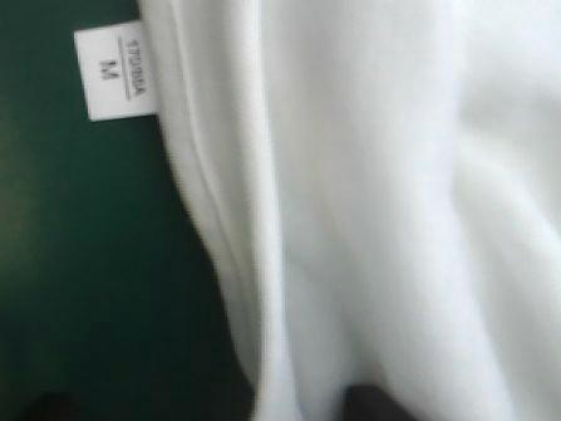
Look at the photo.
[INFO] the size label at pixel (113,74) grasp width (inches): 0.4
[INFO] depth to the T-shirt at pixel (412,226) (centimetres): 10.6
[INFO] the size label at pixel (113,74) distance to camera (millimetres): 107
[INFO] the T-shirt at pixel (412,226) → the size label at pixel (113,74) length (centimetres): 5.7
